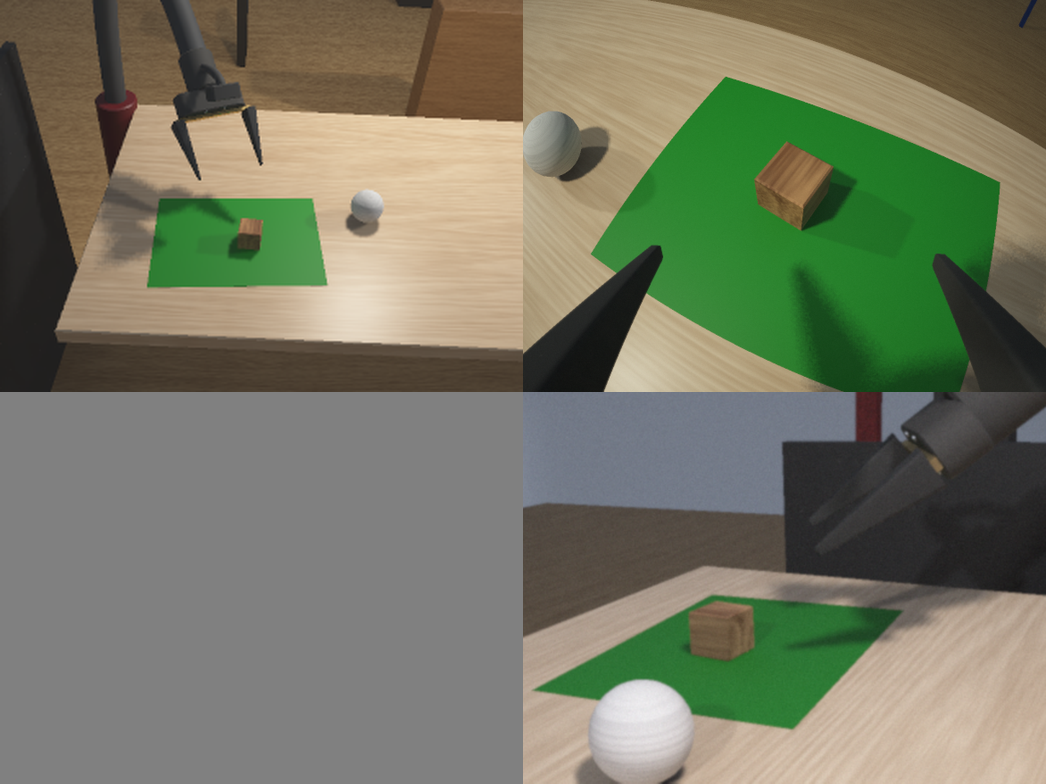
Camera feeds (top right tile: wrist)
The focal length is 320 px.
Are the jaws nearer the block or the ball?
block
